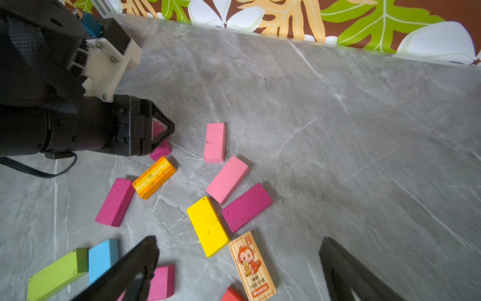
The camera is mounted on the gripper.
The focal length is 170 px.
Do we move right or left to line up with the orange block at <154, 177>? Left.
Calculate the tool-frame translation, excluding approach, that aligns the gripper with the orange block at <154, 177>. 12.5cm left, then 5.6cm down.
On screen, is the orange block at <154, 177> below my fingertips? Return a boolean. False.
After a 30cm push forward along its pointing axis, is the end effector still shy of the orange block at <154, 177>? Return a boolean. False
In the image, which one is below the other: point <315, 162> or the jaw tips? The jaw tips.
